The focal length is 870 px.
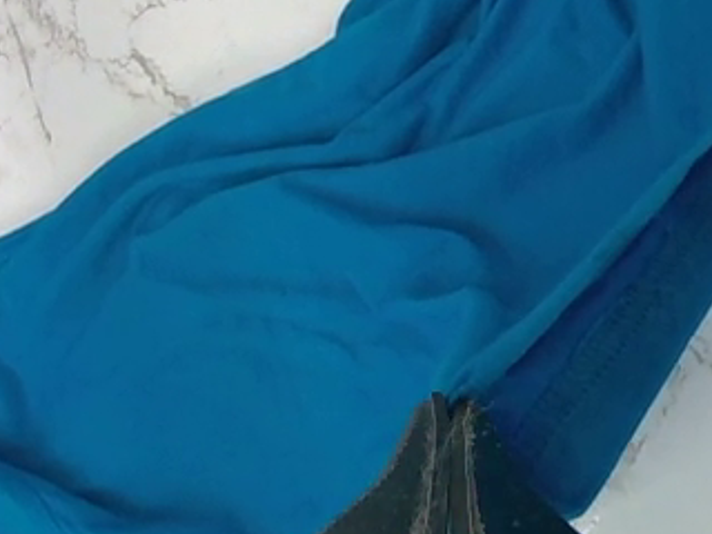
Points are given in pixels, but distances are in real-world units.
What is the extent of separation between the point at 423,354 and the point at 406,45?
12.9 cm

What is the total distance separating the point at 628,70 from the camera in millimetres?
321

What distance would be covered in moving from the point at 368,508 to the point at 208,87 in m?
0.378

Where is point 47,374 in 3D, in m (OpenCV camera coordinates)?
(-0.156, 0.056, 0.465)

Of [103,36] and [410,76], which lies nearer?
[410,76]

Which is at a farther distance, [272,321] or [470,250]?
[272,321]

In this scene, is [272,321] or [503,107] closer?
[503,107]

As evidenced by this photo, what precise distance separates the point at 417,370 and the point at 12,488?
222mm

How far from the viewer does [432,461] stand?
0.114 meters

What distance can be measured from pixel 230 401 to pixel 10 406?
0.136m

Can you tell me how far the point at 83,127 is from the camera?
0.494 meters

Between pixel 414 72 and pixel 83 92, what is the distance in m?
0.213

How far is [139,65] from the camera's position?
476 millimetres

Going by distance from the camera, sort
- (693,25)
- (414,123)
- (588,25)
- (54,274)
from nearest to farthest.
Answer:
(693,25)
(588,25)
(414,123)
(54,274)

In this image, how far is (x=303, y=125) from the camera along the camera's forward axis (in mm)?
390

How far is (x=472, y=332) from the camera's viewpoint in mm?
337

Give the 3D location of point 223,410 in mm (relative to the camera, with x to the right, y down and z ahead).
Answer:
(-61, 67, 414)

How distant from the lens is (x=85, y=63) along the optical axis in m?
0.497

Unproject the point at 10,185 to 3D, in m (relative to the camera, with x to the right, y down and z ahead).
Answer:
(-0.194, -0.046, 0.522)

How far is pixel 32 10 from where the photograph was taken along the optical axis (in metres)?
0.524

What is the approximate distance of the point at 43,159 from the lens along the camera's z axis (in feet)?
1.670

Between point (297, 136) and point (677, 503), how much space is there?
221 mm

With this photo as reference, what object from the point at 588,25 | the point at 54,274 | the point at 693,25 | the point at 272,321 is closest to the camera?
the point at 693,25
